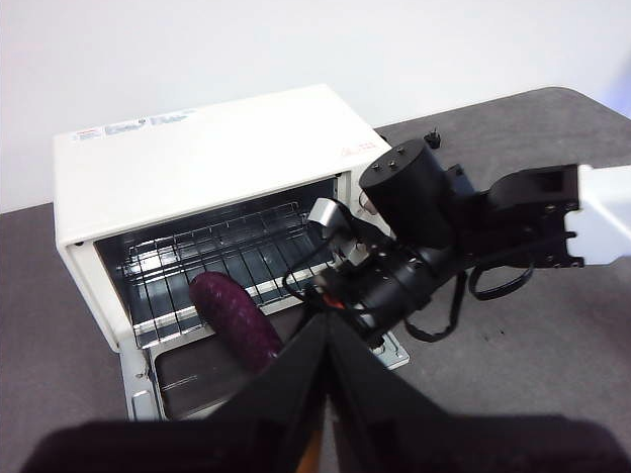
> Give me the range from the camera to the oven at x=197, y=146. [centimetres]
It's about 53.5 centimetres away.
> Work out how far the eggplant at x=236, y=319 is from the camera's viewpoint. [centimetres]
I'd say 46.6 centimetres.
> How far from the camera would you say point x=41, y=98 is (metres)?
I'd estimate 0.696 metres.
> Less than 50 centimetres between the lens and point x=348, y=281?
yep
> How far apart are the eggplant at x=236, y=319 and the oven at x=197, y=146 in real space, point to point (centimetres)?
20.9 centimetres or so.
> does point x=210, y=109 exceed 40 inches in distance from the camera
nope
